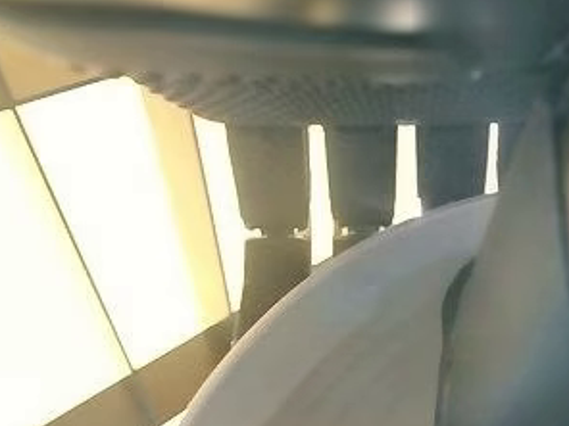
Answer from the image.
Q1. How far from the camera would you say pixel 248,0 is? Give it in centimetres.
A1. Maybe 5.5 cm.

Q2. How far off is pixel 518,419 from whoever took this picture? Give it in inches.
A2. Its depth is about 2.5 in.

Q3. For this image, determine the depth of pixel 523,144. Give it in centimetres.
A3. That's 5.7 cm.

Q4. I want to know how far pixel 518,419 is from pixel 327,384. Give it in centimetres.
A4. ~4.7 cm

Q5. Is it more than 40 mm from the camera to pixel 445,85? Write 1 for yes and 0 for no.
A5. 1

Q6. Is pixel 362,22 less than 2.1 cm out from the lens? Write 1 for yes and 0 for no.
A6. 0

